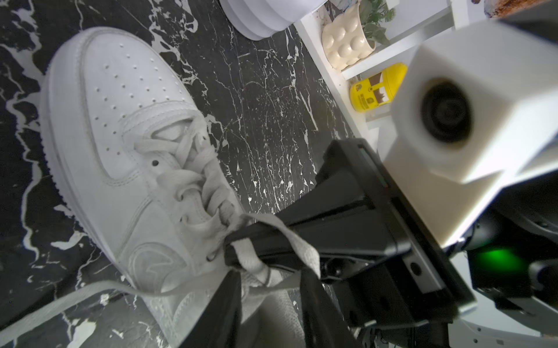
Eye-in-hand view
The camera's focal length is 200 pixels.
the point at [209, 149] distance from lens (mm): 127
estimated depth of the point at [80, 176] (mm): 120
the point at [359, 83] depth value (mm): 472
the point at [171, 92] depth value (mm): 142
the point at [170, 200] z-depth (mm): 119
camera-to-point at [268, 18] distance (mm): 245
